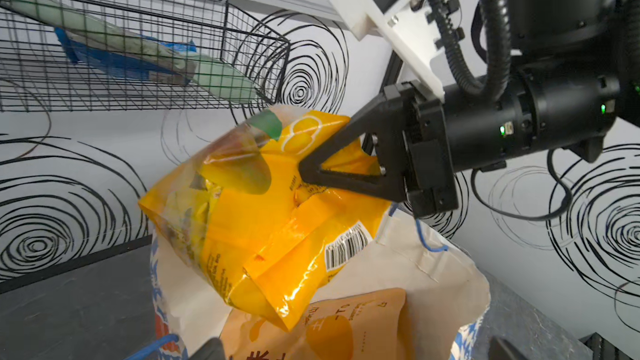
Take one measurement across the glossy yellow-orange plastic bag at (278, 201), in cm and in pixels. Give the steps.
Physical size ≈ 12.8 cm
Endpoints: (215, 141), (343, 264)
Size in pixels = √((343 − 215)² + (264 − 141)²) = 178 px
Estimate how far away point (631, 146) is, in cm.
60.8
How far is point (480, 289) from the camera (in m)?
0.32
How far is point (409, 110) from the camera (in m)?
0.21
